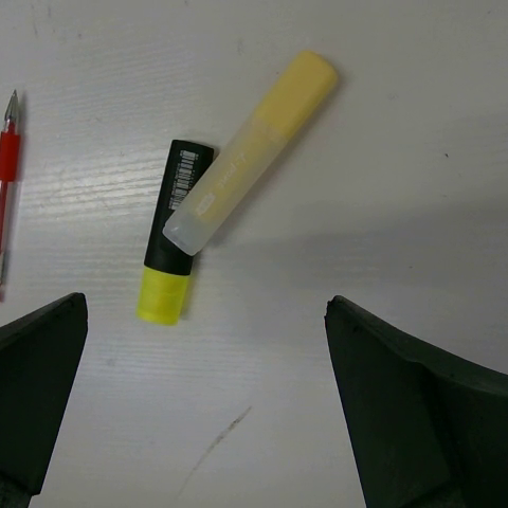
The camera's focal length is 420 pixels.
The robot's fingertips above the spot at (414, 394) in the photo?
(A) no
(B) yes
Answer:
(B) yes
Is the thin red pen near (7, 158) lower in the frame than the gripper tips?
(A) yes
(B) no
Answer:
(B) no
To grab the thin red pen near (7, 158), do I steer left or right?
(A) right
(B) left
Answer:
(B) left
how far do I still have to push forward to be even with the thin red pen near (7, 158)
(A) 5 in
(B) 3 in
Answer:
(A) 5 in
